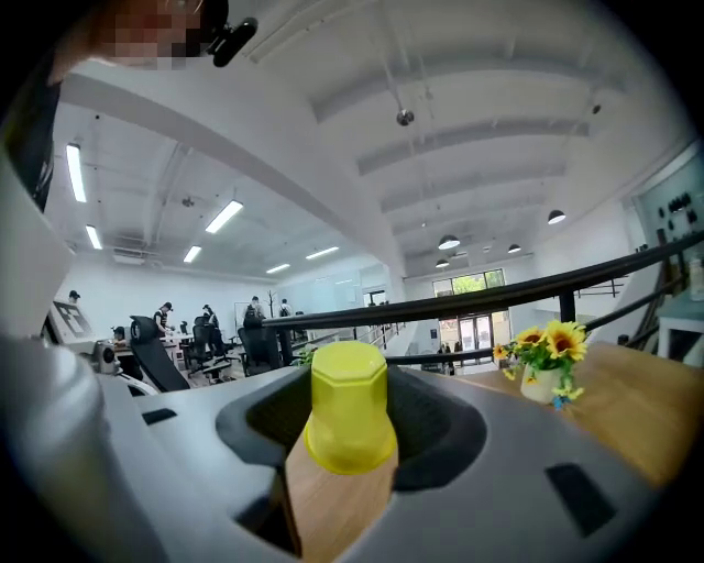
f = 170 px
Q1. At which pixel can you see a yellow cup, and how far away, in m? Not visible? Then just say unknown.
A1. x=348, y=420, 0.08 meters

